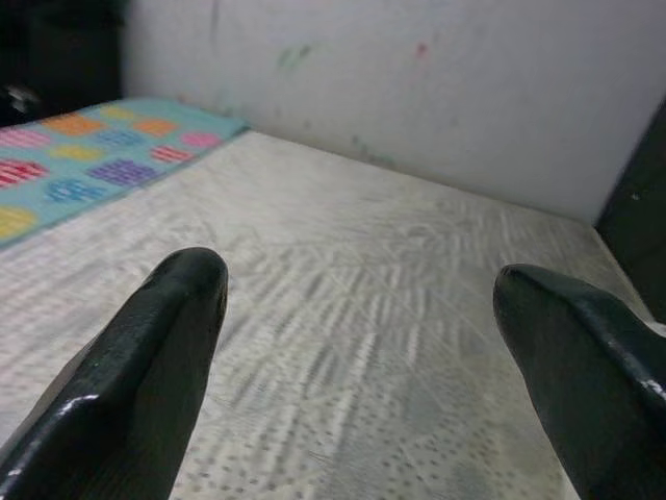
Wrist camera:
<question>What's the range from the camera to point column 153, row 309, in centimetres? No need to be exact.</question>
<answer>7 cm</answer>
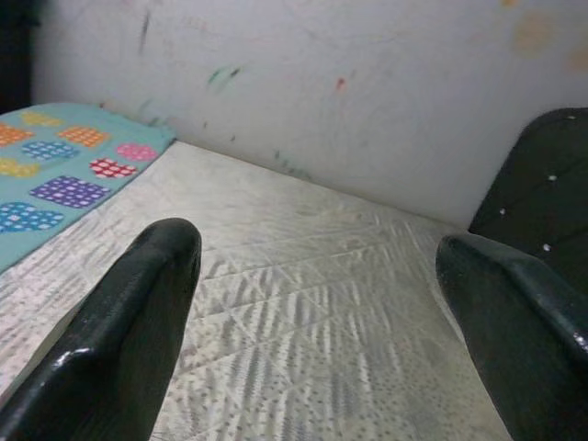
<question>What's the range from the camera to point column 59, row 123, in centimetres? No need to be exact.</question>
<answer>117 cm</answer>
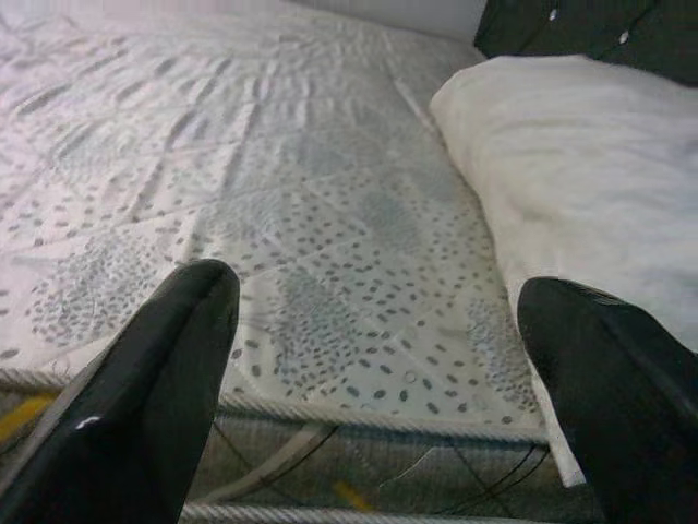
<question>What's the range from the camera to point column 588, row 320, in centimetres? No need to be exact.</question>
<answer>8 cm</answer>
